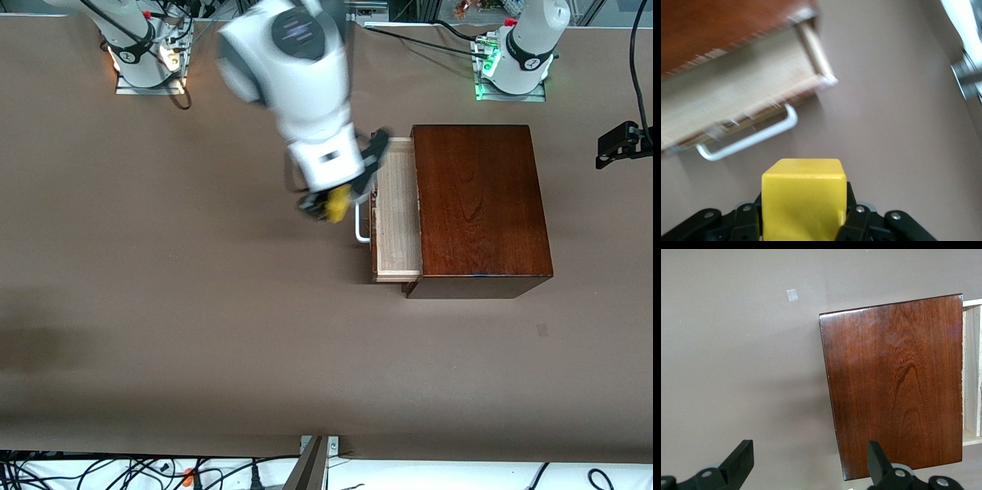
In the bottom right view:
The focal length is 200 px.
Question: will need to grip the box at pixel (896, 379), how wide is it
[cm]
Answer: 25.7 cm

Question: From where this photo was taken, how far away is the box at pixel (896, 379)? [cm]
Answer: 36.6 cm

